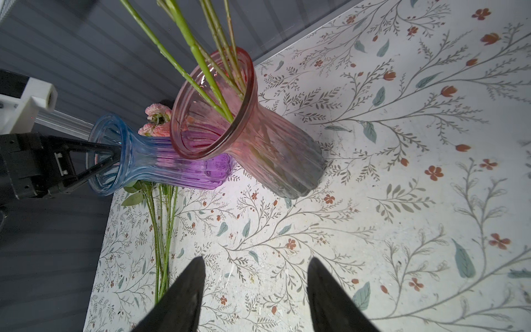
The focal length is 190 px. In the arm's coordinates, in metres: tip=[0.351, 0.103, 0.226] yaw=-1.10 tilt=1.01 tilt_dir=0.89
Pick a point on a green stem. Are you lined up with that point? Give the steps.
Green stem: at (179, 20)
Spot straight below the gripper: (336, 255)
Offset right in the image ≈ -0.007 m
Offset up in the image ≈ 0.110 m
Image right, in the arm's axes = (cos(yaw), sin(yaw)) = (cos(-1.10), sin(-1.10)) = (0.454, -0.891)
Image up, in the arm's axes = (-sin(yaw), cos(yaw)) = (0.891, 0.454)
Move = offset right × image right + offset up × image up = -0.007 × (0.454, -0.891) + 0.110 × (0.891, 0.454) = (0.095, 0.056) m
Target = tip + move = (0.351, 0.103) + (0.095, 0.056) = (0.446, 0.159) m
Length of the move = √(0.095² + 0.056²) = 0.110 m
Lined up (within 0.02 m)? 0.110 ≥ 0.02, so no
